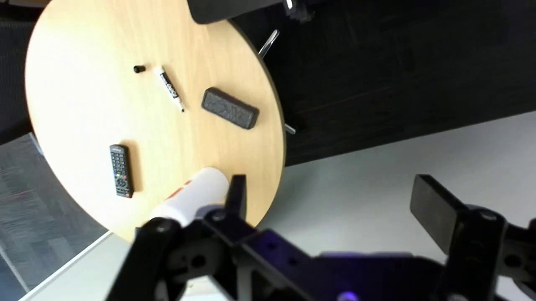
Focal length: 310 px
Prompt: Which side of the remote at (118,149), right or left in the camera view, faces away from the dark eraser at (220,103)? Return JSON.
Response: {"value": "left"}

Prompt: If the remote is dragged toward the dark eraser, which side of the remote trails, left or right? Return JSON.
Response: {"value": "left"}

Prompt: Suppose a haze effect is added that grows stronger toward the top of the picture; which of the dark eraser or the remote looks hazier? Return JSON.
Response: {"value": "the dark eraser"}

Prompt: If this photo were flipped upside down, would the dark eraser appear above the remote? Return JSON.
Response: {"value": "no"}

